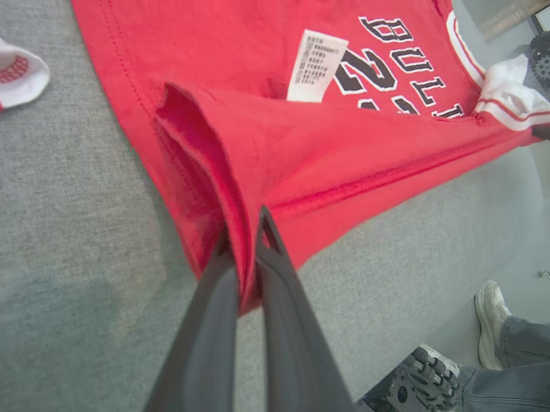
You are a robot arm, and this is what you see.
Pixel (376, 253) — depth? Approximately 7.8 inches
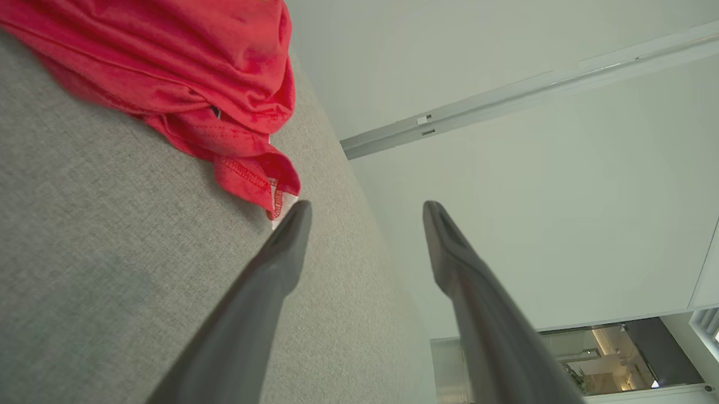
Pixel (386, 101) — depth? Approximately 26.5 inches
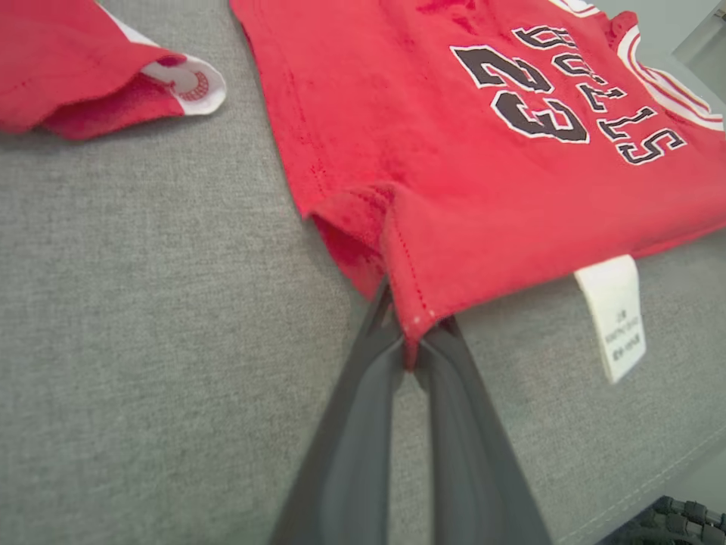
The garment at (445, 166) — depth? Approximately 6.9 inches
